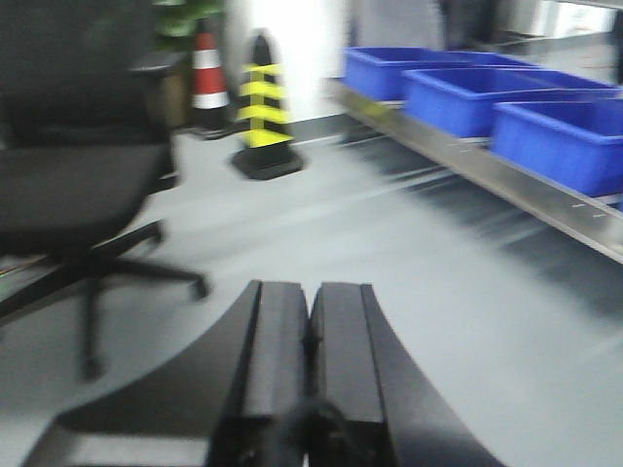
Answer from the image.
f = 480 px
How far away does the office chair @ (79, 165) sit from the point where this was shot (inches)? 49.0 in
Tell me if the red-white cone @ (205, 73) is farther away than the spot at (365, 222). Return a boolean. true
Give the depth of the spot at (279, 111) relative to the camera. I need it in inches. 82.3 in
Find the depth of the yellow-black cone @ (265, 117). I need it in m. 2.070 m
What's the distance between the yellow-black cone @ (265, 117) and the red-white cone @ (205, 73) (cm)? 52.2 cm
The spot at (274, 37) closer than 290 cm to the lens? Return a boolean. true
